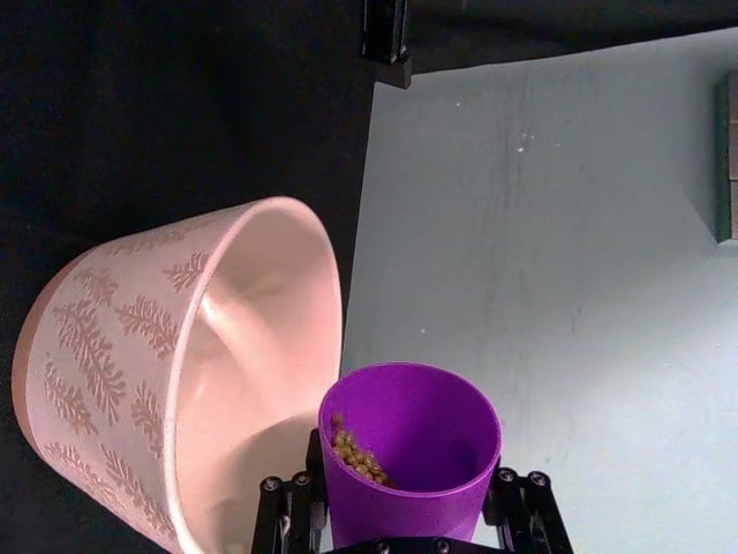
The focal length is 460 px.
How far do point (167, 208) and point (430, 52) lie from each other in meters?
0.64

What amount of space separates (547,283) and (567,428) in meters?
0.23

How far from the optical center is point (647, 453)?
0.65m

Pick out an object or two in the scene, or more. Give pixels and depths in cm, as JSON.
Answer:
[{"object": "pale bowl", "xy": [115, 335], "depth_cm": 12.5}, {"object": "cup", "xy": [409, 450], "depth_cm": 16.2}]

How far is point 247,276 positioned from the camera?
0.22 meters

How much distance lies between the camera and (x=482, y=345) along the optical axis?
0.73 metres

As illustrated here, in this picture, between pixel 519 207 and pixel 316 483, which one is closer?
pixel 316 483

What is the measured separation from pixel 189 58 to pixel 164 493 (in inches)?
7.88

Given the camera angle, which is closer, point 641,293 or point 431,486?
point 431,486

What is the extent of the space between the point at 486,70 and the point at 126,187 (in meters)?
0.77

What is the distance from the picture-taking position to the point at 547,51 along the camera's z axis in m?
0.70

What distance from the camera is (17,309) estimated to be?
150 mm

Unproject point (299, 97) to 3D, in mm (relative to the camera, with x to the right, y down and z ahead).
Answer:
(-53, -138, 347)

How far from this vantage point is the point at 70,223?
167 millimetres

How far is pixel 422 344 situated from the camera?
0.76m

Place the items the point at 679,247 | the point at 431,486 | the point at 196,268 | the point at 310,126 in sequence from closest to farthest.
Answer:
the point at 196,268, the point at 431,486, the point at 310,126, the point at 679,247

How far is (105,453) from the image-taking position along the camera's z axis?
0.12 metres

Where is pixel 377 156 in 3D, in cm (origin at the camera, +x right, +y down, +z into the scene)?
(1.8, -22.4, 83.8)
